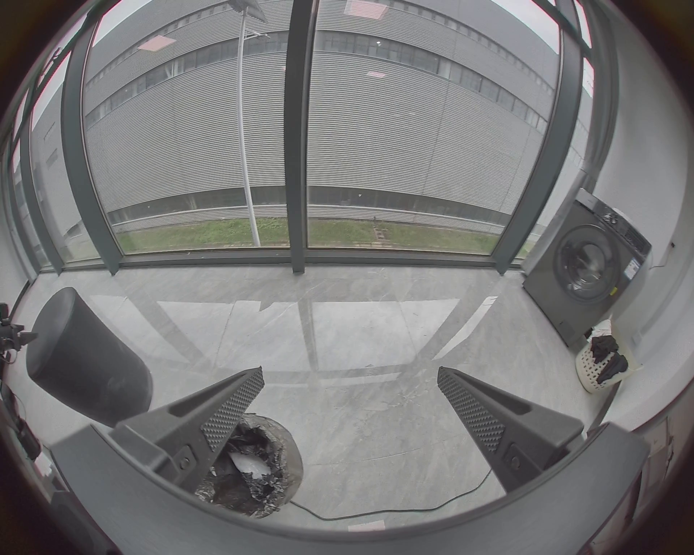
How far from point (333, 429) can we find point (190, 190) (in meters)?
1.217

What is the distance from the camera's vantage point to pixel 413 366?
26.00 inches

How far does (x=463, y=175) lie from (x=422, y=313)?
0.785m

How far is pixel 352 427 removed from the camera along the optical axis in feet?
1.609

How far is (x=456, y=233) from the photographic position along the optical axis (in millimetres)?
1121

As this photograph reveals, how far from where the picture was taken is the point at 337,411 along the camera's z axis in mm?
525

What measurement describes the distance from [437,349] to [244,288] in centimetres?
93.5

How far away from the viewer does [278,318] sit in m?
0.762

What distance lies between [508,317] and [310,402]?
113.3cm

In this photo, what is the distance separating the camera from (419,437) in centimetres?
46.9

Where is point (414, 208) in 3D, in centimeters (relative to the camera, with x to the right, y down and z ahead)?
(38.2, -38.8, 97.3)

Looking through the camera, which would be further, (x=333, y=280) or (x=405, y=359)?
(x=333, y=280)

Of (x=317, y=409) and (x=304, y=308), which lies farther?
(x=304, y=308)

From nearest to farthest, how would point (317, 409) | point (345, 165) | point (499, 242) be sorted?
point (317, 409)
point (345, 165)
point (499, 242)

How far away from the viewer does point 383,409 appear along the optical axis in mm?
537

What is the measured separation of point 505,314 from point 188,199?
1890mm

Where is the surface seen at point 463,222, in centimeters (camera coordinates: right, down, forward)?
(75.9, -36.2, 105.9)

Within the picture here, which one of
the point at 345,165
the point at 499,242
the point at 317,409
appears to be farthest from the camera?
the point at 499,242

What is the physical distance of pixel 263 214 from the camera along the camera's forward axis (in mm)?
911

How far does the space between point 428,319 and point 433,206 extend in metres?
0.631

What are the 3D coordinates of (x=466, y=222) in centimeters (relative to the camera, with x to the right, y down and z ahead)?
(78.7, -36.2, 106.6)

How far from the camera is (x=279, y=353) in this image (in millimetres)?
649

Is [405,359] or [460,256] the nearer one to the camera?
[405,359]
